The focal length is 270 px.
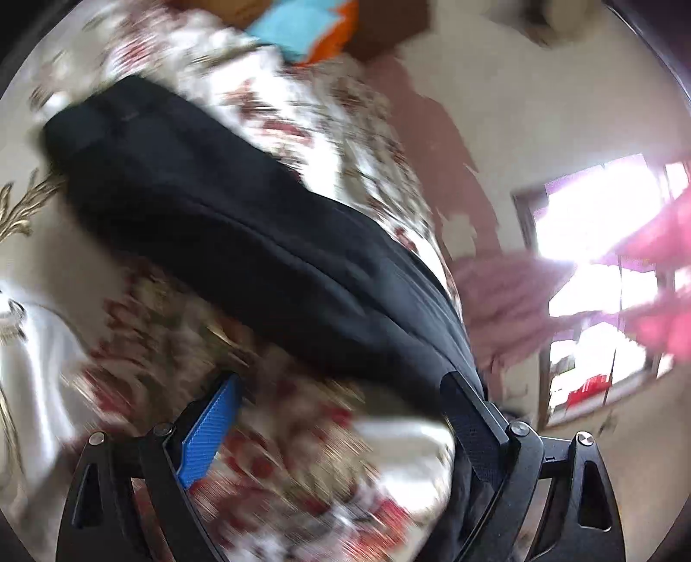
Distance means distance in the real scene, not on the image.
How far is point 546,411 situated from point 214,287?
2.183m

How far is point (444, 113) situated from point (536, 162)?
49.5cm

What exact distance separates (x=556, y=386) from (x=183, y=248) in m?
2.143

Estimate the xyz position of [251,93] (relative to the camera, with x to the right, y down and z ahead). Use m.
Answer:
(-0.108, -0.253, 0.237)

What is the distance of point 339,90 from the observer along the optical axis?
2.251ft

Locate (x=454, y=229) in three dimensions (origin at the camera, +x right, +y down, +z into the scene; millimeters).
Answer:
(536, -340, 1152)

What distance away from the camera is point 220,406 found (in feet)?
0.292

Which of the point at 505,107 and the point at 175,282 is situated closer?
the point at 175,282

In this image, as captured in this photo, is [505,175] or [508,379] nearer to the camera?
[505,175]

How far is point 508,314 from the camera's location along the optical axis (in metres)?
1.173

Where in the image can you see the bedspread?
(302, 454)

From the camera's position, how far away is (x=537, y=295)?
109.2 cm

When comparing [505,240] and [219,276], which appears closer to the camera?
[219,276]

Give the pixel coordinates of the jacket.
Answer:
(242,234)

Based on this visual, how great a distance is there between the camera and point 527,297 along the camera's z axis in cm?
111.0

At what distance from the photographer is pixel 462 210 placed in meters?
1.104

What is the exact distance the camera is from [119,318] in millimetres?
87

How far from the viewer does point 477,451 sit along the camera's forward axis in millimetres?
74

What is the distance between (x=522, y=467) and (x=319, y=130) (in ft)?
1.650
